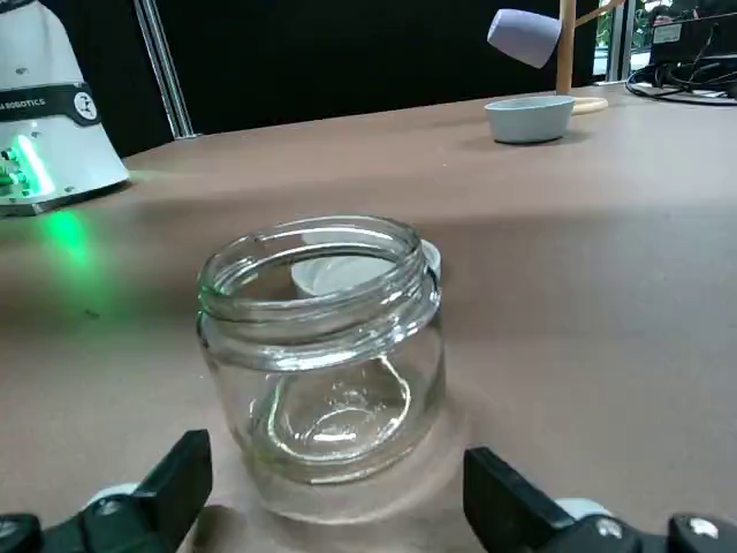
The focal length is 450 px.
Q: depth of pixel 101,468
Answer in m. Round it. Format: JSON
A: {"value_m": 0.17}
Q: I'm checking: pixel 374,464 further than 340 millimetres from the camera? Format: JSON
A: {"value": false}
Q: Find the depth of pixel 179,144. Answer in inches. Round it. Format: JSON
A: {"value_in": 46}
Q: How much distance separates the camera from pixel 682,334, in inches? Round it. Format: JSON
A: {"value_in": 8}
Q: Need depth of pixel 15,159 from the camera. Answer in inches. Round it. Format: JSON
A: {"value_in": 23}
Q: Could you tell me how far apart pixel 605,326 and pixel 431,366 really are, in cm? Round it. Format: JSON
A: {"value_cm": 10}
